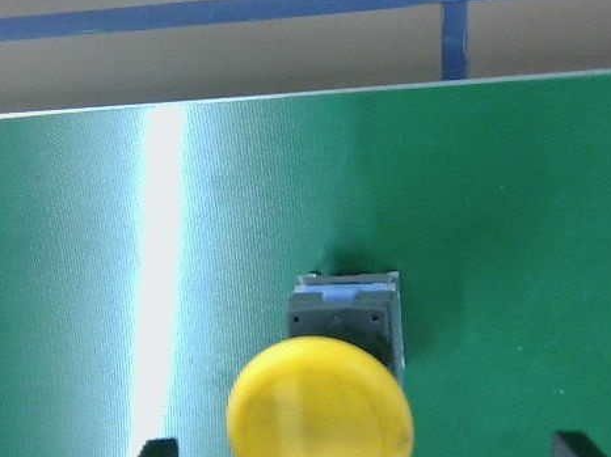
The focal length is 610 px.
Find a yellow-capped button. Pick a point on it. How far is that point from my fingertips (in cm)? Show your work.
Where the fingertips would meet: pixel (360, 447), depth ~ 16.0 cm
Yellow-capped button: pixel (317, 418), depth ~ 15.1 cm
Ahead = object depth - fingertip depth = 15.1 - 16.0 = -0.9 cm
Right of the fingertips ~ -1.1 cm
Down from the fingertips ~ -1.1 cm
Straight-line distance = sqrt(ahead**2 + right**2 + down**2) = sqrt((-0.9)**2 + (-1.1)**2 + (-1.1)**2) = 1.8 cm
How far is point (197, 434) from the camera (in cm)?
20.7
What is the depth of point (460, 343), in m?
0.188
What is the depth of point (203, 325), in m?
0.203
